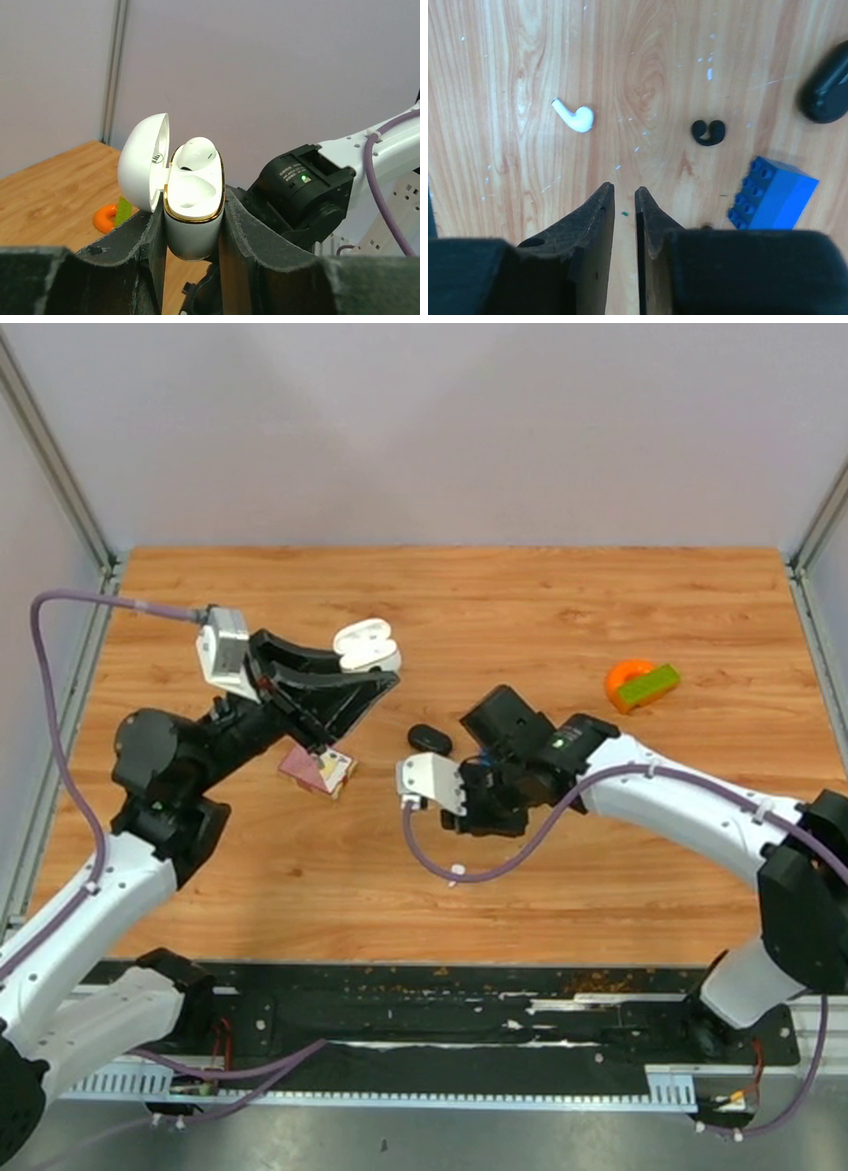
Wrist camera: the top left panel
**Question:** how far apart point x=143, y=292 and the docked earbud seen at x=198, y=152
**Answer:** Between point x=143, y=292 and the docked earbud seen at x=198, y=152, the distance is 6.2 centimetres.

**Question:** Find the depth of the docked earbud seen at x=198, y=152.
**Answer:** From the lens, the docked earbud seen at x=198, y=152 is about 12.5 centimetres away.

**Question:** How far do you reckon the charging case seen at x=194, y=232 is from point x=206, y=22?
**Answer:** The charging case seen at x=194, y=232 and point x=206, y=22 sit about 76.8 centimetres from each other.

**Question:** Tell me how far into the scene point x=196, y=193 sits, measured from the camera.
**Answer:** Point x=196, y=193 sits 10.8 centimetres from the camera.

**Question:** distance from camera to the charging case seen at x=194, y=232?
**Answer:** The charging case seen at x=194, y=232 has a depth from the camera of 10.2 centimetres.

**Question:** Which one's further back, point x=374, y=142 or point x=39, y=112?
**Answer:** Between point x=374, y=142 and point x=39, y=112, the more distant from the lens is point x=39, y=112.

**Question:** Estimate depth: point x=372, y=140.
**Answer:** Along the camera's viewing axis, point x=372, y=140 is 31.0 centimetres out.

**Question:** Which is nearer to the camera, would you say: point x=206, y=22 or point x=143, y=292?
**Answer:** Between point x=206, y=22 and point x=143, y=292, the one that comes first in depth is point x=143, y=292.

